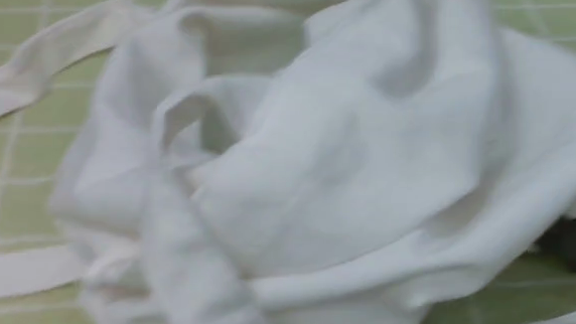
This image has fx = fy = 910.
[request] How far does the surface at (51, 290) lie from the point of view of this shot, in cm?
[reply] 36.1 cm, roughly.
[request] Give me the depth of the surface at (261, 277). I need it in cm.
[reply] It's 28.0 cm away.
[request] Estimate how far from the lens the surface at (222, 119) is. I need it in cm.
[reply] I'd say 26.7 cm.
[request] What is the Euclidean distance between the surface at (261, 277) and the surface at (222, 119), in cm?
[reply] 5.1 cm
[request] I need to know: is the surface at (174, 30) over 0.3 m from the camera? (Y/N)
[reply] Y
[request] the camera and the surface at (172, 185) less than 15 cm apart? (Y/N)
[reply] N
